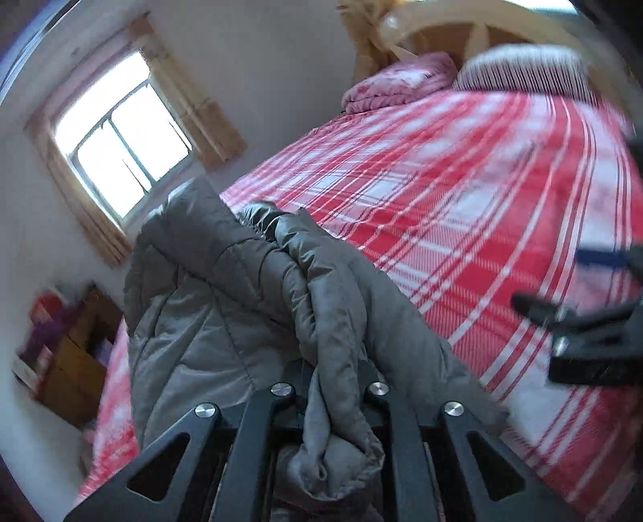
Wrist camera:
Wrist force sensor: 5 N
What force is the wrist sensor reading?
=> The wrist force sensor reads 5 N.
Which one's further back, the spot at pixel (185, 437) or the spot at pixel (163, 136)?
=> the spot at pixel (163, 136)
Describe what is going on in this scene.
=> Black gripper fingers are holding a bunched-up grey padded item in front of a bed with a checked cover. Pillows or folded bedding rest near the headboard, and a bright window with curtains is on the left. Part of another black gripper is visible on the right.
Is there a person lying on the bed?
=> No, nobody is lying on the bed.
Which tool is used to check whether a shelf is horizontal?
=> A spirit level
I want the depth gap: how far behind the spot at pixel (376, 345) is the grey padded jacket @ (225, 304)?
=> 4.7 cm
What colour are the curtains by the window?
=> Tan or beige
